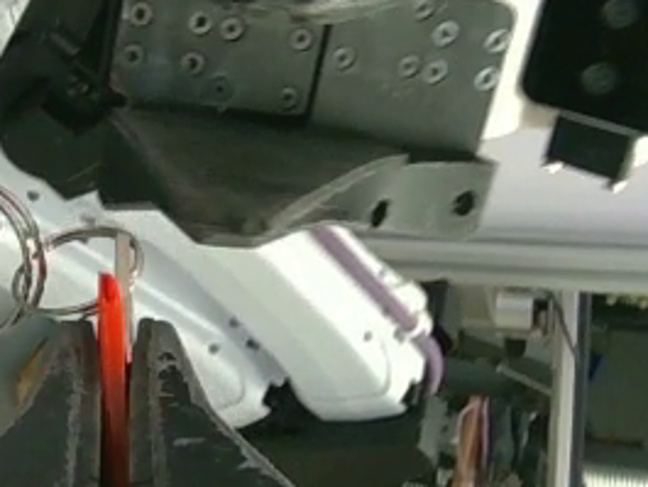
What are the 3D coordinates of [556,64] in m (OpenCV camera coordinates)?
(0.061, -0.049, 0.299)

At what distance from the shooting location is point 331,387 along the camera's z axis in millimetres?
501

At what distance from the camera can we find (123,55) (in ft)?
0.79

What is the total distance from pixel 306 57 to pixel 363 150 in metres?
0.03

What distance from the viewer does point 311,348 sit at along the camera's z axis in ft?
1.58

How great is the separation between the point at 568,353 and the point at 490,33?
2.621 ft

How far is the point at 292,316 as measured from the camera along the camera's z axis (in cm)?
46.8

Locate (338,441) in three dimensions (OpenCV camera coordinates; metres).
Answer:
(0.004, 0.093, 0.514)

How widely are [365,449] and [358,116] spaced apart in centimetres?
27.0

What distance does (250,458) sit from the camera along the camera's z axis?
0.09m

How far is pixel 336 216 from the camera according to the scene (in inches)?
9.01

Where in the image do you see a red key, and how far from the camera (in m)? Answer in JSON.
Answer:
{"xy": [116, 346], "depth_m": 0.123}

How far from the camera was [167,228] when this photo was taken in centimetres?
45.5

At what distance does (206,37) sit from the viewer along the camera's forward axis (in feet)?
0.81

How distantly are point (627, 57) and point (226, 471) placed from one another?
0.754 feet
